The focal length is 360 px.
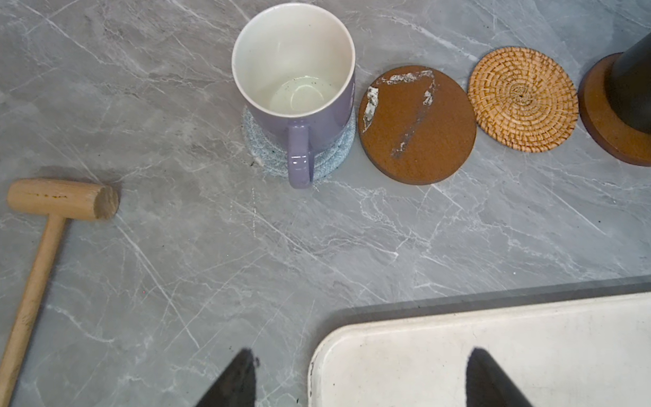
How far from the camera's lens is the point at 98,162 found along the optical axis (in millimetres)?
342

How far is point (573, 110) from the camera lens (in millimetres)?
311

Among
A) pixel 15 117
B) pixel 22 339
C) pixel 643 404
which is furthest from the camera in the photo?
pixel 15 117

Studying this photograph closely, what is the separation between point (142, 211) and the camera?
0.33 m

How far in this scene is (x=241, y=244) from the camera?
0.32 meters

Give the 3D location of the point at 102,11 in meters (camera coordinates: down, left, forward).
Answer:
(-0.187, 0.228, 0.381)

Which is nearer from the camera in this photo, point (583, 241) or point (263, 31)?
point (263, 31)

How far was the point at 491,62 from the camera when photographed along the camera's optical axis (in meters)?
0.33

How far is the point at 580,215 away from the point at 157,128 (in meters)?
0.39

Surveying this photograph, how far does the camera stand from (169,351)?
30.1cm

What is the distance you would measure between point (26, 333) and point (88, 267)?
2.13 inches

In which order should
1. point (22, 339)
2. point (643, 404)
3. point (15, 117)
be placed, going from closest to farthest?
1. point (643, 404)
2. point (22, 339)
3. point (15, 117)

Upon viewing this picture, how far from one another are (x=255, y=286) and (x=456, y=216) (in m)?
0.18

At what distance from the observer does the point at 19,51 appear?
376 mm

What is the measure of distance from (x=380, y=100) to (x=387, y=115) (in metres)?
0.02

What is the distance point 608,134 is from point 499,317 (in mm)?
188

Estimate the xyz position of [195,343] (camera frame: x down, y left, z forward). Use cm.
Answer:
(9.9, 9.8, 30.1)

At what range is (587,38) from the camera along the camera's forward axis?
33.2cm

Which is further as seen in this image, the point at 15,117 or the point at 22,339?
the point at 15,117

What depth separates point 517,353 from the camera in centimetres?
27.5

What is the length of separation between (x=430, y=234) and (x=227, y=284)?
0.17 m

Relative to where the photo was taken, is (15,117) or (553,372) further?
(15,117)

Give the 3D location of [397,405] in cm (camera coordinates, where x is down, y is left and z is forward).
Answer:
(13.9, -5.5, 27.6)
